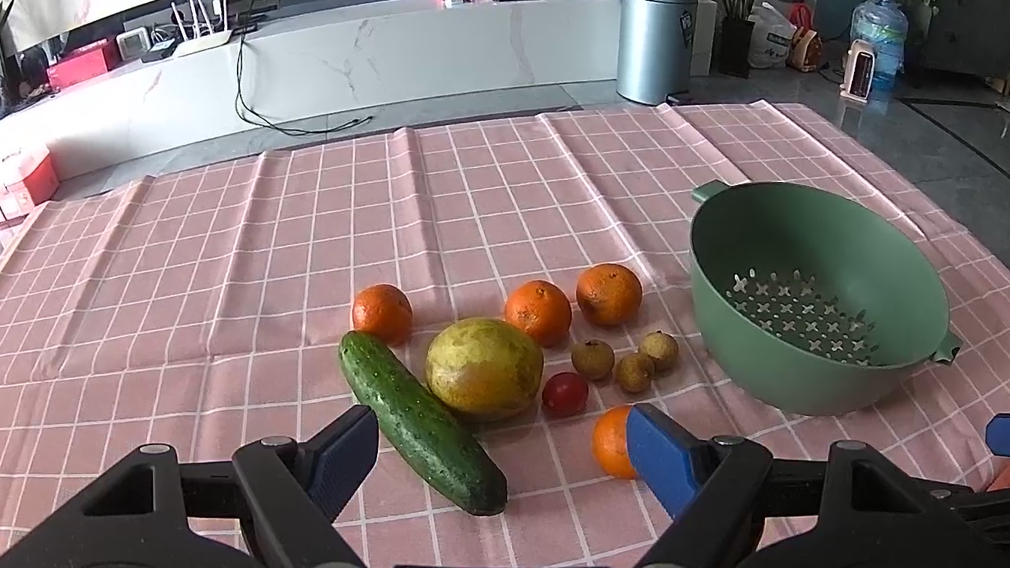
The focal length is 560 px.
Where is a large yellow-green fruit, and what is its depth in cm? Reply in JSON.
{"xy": [484, 370], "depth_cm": 30.2}
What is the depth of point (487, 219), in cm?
50.1
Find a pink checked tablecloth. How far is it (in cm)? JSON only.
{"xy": [199, 306], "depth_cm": 41.7}
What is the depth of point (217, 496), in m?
0.086
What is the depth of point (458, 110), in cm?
168.4
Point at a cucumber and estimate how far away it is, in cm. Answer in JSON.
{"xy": [421, 430], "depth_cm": 28.9}
